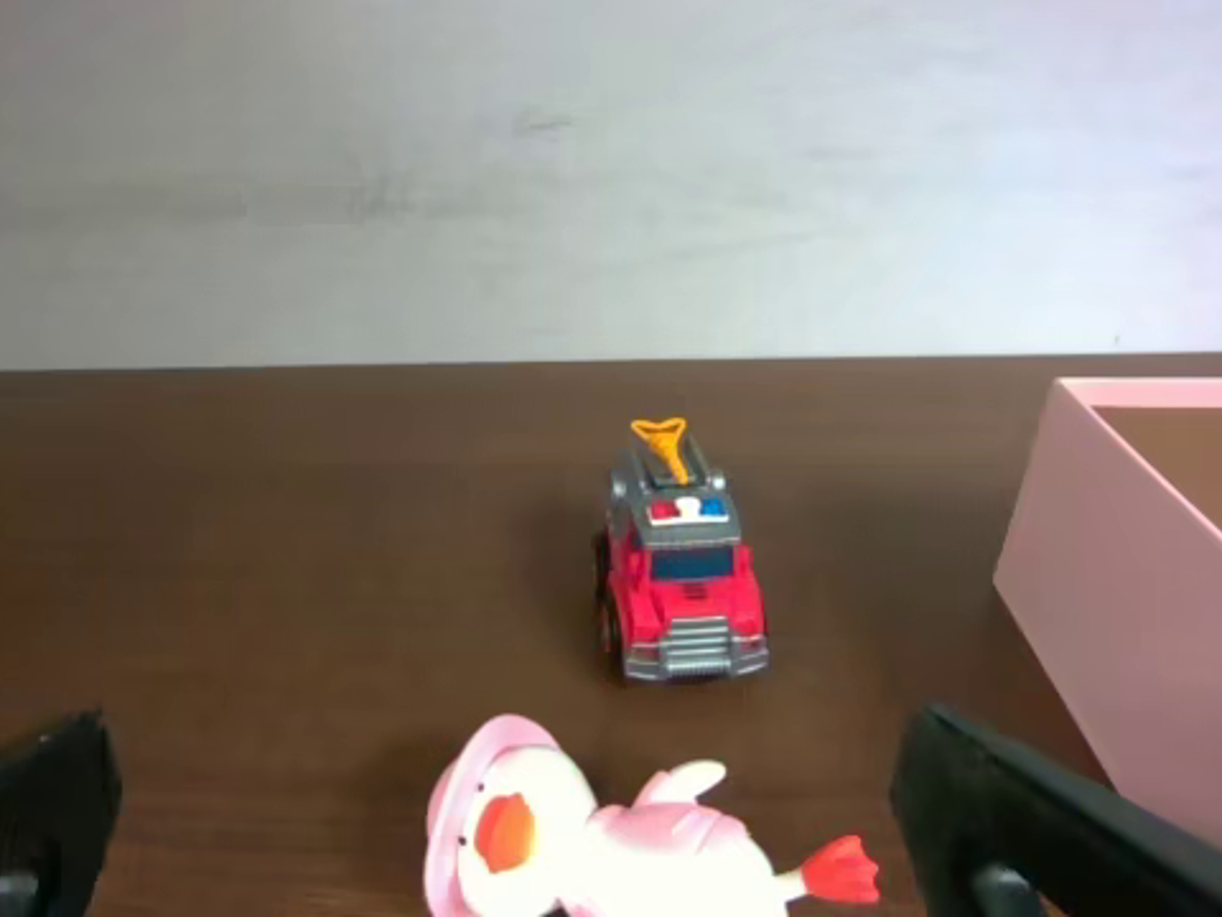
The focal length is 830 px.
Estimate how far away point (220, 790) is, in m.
0.30
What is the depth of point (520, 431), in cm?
53.5
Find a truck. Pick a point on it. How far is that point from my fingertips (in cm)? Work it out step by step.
Where the fingertips would meet: at (504, 753), depth ~ 9.5 cm
Truck: at (675, 584), depth ~ 32.9 cm
Forward = object depth - fingertip depth = 32.9 - 9.5 = 23.4 cm
Right of the fingertips ~ 6.6 cm
Down from the fingertips ~ 1.6 cm
Distance = sqrt(forward**2 + right**2 + down**2) = sqrt(23.4**2 + 6.6**2 + 1.6**2) = 24.4 cm
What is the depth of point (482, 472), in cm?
49.2
